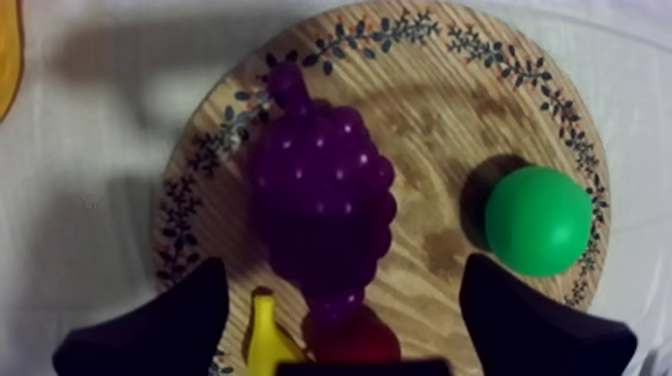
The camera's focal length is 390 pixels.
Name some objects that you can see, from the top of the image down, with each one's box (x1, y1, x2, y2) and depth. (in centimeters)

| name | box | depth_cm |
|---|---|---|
| round wooden plate | [154, 1, 609, 375] | 22.0 |
| purple toy grapes | [250, 63, 397, 322] | 16.8 |
| green ball | [485, 167, 592, 277] | 18.8 |
| yellow toy banana | [248, 295, 305, 376] | 20.6 |

